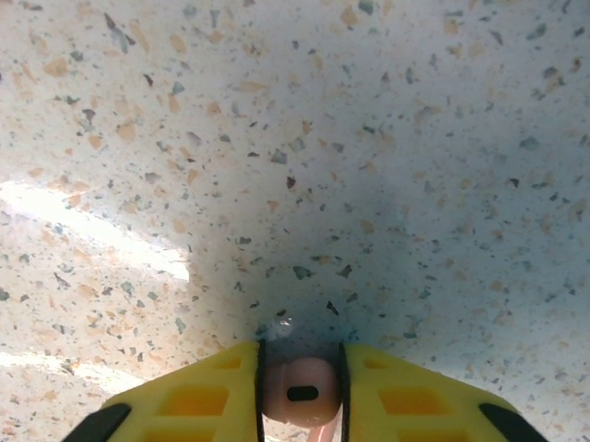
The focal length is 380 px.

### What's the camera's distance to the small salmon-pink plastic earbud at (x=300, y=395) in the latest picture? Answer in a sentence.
The camera is 86 mm from the small salmon-pink plastic earbud at (x=300, y=395) in the latest picture.

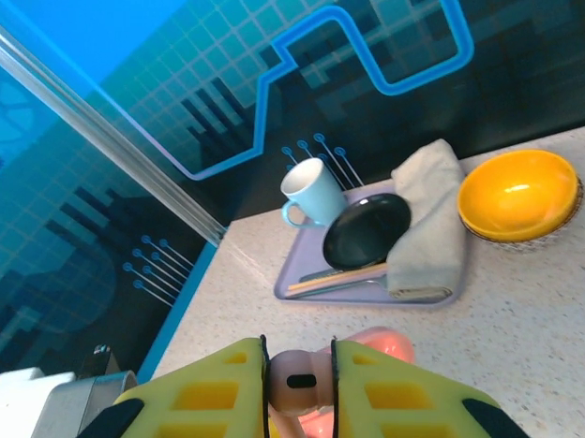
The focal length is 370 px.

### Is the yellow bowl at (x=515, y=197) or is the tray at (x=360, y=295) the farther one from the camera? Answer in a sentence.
That's the tray.

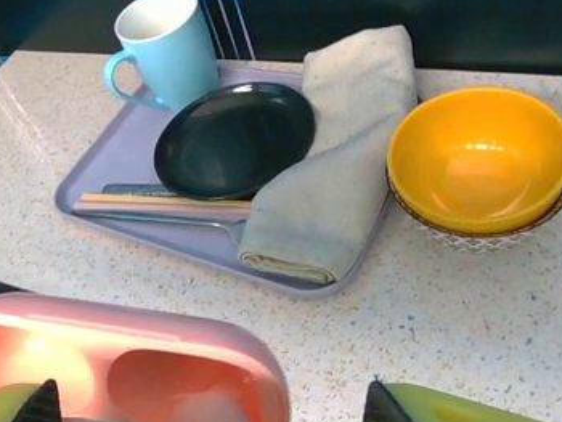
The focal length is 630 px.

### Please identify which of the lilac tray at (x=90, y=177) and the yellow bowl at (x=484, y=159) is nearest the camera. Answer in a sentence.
The yellow bowl is nearer the lens.

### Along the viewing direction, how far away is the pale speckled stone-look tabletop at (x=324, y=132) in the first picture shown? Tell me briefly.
Approximately 75 mm.

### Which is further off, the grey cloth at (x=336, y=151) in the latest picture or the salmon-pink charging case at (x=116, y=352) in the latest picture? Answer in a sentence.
The grey cloth is the farther one.

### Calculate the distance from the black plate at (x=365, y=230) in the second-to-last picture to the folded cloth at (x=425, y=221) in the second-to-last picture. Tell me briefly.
Roughly 115 mm.

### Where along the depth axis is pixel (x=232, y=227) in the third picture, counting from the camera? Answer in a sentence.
That's 518 mm.

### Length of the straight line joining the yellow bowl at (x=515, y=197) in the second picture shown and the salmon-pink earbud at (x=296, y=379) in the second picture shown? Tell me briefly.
Somewhere around 420 mm.

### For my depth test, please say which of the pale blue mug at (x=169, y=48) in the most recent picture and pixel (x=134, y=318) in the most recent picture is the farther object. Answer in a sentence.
That would be the pale blue mug at (x=169, y=48) in the most recent picture.

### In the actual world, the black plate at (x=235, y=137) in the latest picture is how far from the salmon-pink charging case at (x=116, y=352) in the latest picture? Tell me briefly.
Estimated: 474 mm.

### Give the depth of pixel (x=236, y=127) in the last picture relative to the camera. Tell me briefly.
Roughly 578 mm.

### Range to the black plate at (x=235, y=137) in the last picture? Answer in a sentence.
Its depth is about 571 mm.

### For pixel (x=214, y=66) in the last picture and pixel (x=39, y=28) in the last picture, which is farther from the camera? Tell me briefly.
pixel (x=39, y=28) in the last picture

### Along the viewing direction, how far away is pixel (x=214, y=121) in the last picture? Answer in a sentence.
I'd say 589 mm.

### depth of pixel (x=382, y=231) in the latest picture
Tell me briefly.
Roughly 492 mm.

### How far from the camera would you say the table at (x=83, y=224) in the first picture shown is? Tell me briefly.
82 mm, roughly.

